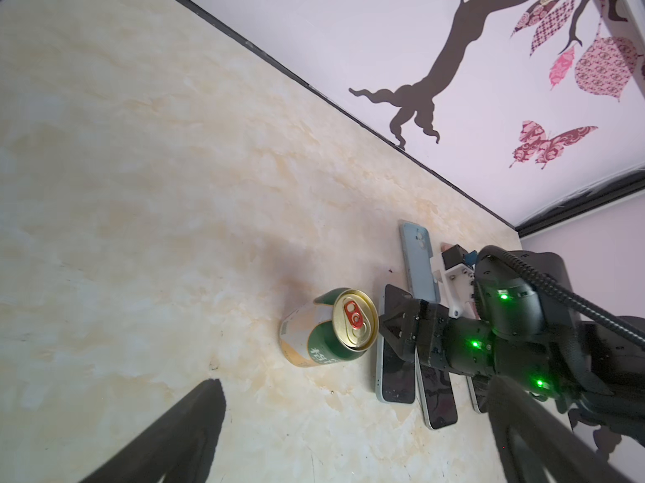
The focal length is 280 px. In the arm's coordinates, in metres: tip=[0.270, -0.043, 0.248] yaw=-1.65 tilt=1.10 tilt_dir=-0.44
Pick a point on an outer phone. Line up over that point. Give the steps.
Outer phone: pixel (395, 389)
Spot straight below the gripper: (209, 405)
Gap right in the image ≈ 0.230 m
Gap up in the image ≈ 0.016 m
Image right, in the arm's axes = (cos(yaw), sin(yaw)) = (cos(-1.65), sin(-1.65)) = (-0.079, -0.997)
Image up, in the arm's axes = (-sin(yaw), cos(yaw)) = (0.997, -0.079)
Move = gap right × image right + gap up × image up = 0.230 × (-0.079, -0.997) + 0.016 × (0.997, -0.079) = (-0.002, -0.231) m
Target = tip + move = (0.270, -0.043) + (-0.002, -0.231) = (0.268, -0.274) m
Length of the move = √((-0.002)² + (-0.231)²) = 0.231 m
Already lined up (within 0.02 m)? 0.231 ≥ 0.02, so no
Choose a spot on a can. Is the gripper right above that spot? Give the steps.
Can: pixel (328, 332)
Spot straight below the gripper: (209, 405)
Gap right in the image ≈ 0.066 m
Gap up in the image ≈ 0.051 m
Image right, in the arm's axes = (cos(yaw), sin(yaw)) = (cos(-1.65), sin(-1.65)) = (-0.079, -0.997)
Image up, in the arm's axes = (-sin(yaw), cos(yaw)) = (0.997, -0.079)
Move = gap right × image right + gap up × image up = 0.066 × (-0.079, -0.997) + 0.051 × (0.997, -0.079) = (0.046, -0.070) m
Target = tip + move = (0.270, -0.043) + (0.046, -0.070) = (0.316, -0.113) m
Length of the move = √(0.046² + (-0.070)²) = 0.084 m
Lined up (within 0.02 m)? 0.084 ≥ 0.02, so no
